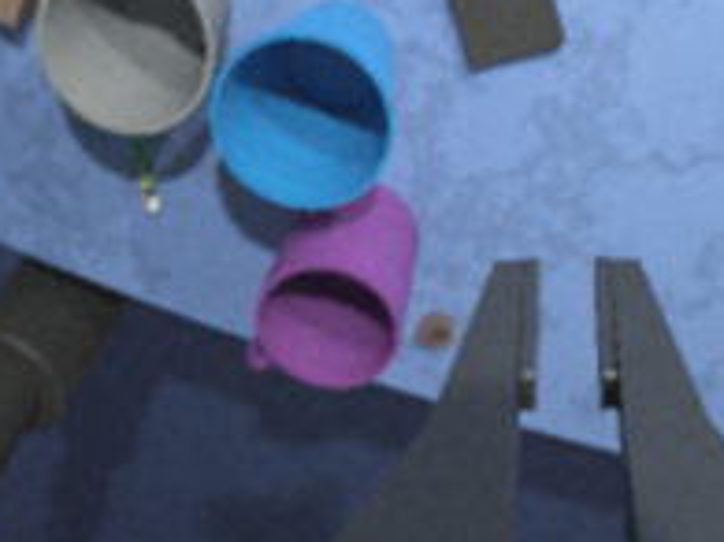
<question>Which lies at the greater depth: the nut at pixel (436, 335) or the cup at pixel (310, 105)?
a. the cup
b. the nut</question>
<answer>b</answer>
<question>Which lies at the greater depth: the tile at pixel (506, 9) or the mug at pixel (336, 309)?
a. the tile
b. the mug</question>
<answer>b</answer>
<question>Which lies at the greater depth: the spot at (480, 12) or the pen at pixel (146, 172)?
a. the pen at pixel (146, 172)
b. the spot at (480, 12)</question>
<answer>a</answer>
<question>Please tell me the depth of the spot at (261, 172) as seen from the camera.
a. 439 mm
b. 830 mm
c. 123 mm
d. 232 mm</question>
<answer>a</answer>
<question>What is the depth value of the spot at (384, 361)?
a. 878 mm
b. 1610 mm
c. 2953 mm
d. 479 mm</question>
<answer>d</answer>
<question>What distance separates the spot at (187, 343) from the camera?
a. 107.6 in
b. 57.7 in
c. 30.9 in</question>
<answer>b</answer>
